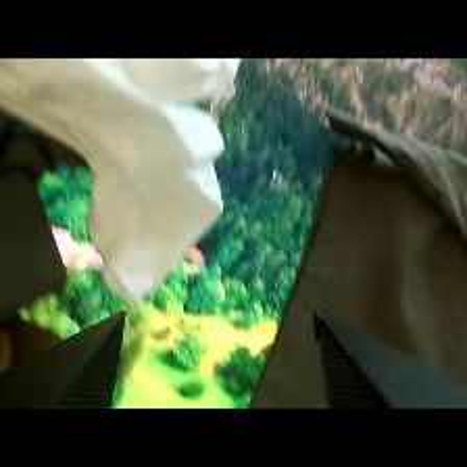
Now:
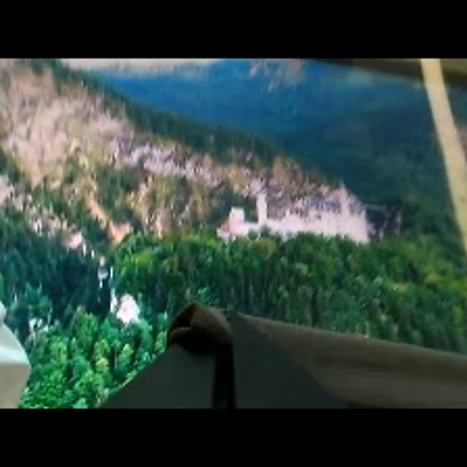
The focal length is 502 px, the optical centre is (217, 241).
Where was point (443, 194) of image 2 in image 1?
out of view
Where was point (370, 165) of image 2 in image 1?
out of view
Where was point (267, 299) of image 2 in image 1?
out of view
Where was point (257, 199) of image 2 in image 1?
out of view
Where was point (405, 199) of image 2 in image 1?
out of view
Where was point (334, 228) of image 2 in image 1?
out of view
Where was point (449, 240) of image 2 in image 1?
out of view
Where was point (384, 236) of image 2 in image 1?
out of view
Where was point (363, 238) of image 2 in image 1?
out of view
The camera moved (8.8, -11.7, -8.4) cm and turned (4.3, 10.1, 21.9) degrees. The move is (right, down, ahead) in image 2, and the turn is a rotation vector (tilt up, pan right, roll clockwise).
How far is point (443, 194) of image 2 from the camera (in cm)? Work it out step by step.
Same point in image 1: out of view, so can't triangulate
Depth by eye ≈ 68.6 cm
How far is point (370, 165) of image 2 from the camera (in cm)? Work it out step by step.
Same point in image 1: out of view, so can't triangulate
Depth by eye ≈ 69.0 cm
